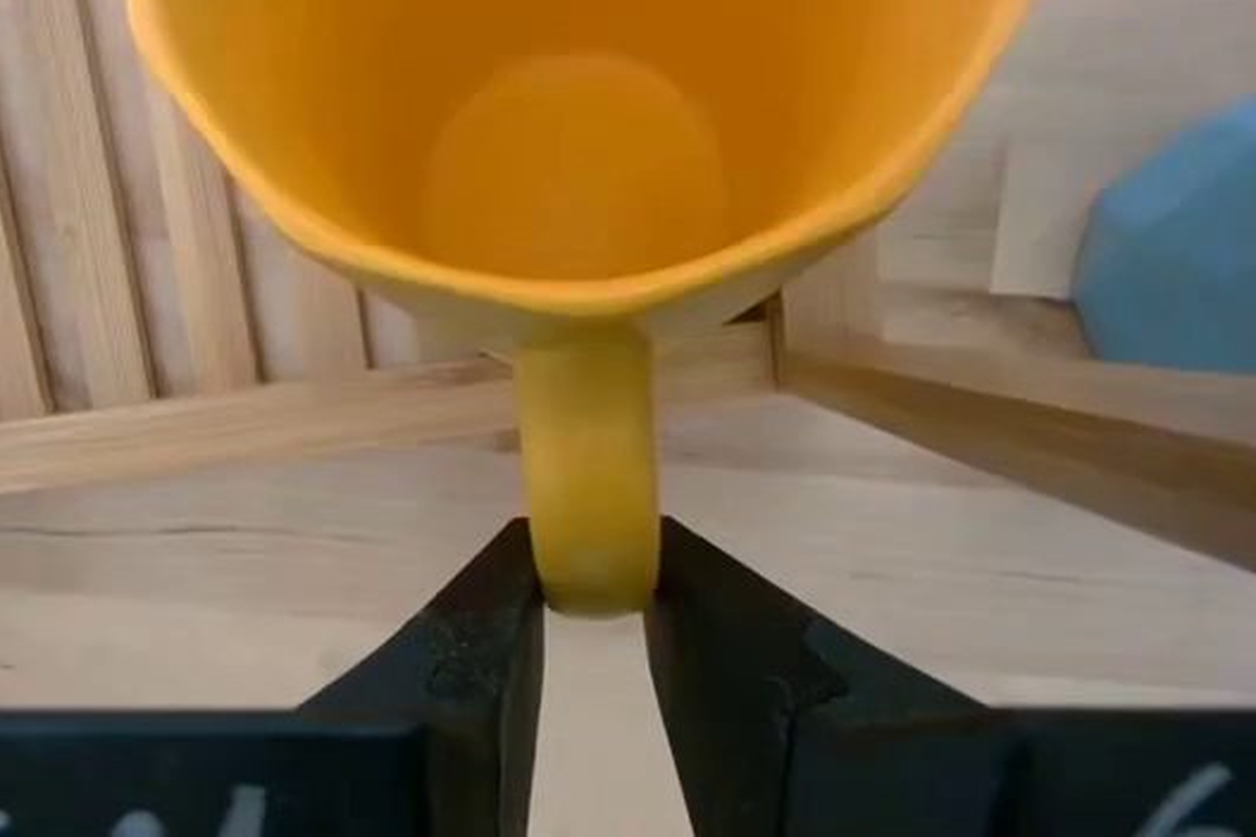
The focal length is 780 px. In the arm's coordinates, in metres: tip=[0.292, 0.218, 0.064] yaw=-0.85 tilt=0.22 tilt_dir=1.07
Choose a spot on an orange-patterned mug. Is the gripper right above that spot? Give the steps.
Orange-patterned mug: pixel (570, 156)
Going straight down, the gripper lands at: (602, 543)
Offset right in the image ≈ -0.007 m
Offset up in the image ≈ 0.061 m
Image right, in the arm's axes = (cos(yaw), sin(yaw)) = (cos(-0.85), sin(-0.85)) = (0.660, -0.751)
Image up, in the arm's axes = (-sin(yaw), cos(yaw)) = (0.751, 0.660)
Move = offset right × image right + offset up × image up = -0.007 × (0.660, -0.751) + 0.061 × (0.751, 0.660) = (0.041, 0.046) m
New position = tip + move = (0.292, 0.218) + (0.041, 0.046) = (0.333, 0.264) m
Length of the move = √(0.041² + 0.046²) = 0.062 m
Lined up (within 0.02 m)? 0.062 ≥ 0.02, so no
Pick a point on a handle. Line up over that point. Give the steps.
Handle: pixel (587, 373)
Going straight down, the gripper lands at: (602, 543)
Offset right in the image ≈ -0.003 m
Offset up in the image ≈ 0.027 m
Image right, in the arm's axes = (cos(yaw), sin(yaw)) = (cos(-0.85), sin(-0.85)) = (0.660, -0.751)
Image up, in the arm's axes = (-sin(yaw), cos(yaw)) = (0.751, 0.660)
Move = offset right × image right + offset up × image up = -0.003 × (0.660, -0.751) + 0.027 × (0.751, 0.660) = (0.018, 0.020) m
New position = tip + move = (0.292, 0.218) + (0.018, 0.020) = (0.310, 0.238) m
Length of the move = √(0.018² + 0.020²) = 0.027 m
Lined up already (within 0.02 m)? 0.027 ≥ 0.02, so no
